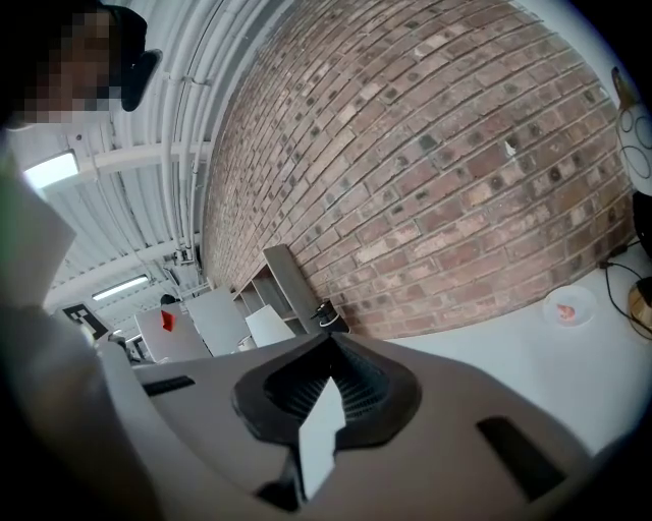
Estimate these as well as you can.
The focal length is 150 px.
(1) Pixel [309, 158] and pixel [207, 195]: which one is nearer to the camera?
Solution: pixel [309, 158]
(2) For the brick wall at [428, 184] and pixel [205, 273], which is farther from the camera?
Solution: pixel [205, 273]
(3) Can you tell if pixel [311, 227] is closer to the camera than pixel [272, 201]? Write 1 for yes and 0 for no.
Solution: 1
